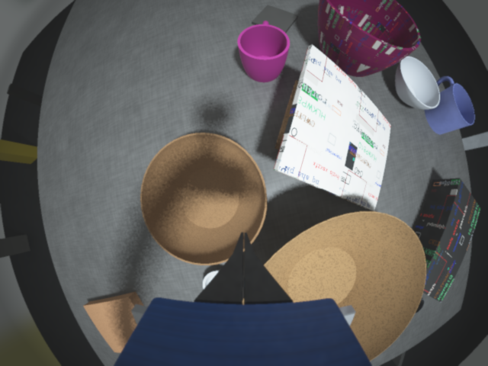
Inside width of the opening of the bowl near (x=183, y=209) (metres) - 0.164 m
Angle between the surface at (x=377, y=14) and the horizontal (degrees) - 81 deg
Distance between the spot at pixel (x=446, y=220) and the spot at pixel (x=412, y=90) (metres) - 0.265 m
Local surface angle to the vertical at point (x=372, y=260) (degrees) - 38 deg
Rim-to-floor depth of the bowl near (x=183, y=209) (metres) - 0.053 m
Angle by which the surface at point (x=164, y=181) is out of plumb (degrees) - 41 deg
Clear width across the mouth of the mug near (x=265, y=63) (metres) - 0.066 m
